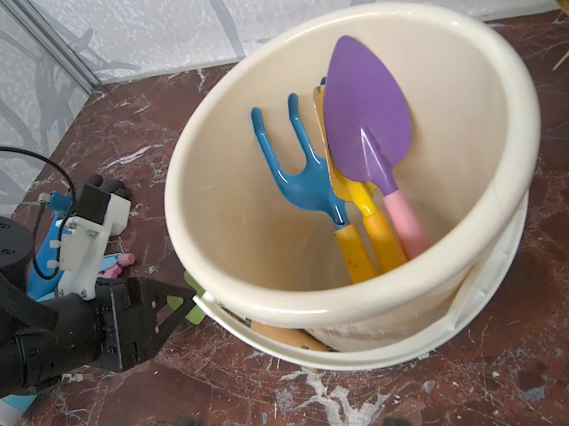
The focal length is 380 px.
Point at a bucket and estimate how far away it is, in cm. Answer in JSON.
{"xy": [229, 203], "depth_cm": 29.6}
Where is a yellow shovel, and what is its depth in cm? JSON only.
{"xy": [368, 222], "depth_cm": 30.3}
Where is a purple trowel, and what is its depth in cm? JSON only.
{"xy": [368, 123], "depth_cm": 29.5}
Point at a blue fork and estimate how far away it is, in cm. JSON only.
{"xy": [310, 191], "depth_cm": 30.9}
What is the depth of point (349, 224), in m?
0.306
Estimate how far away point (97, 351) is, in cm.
31.1
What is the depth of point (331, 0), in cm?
55.6
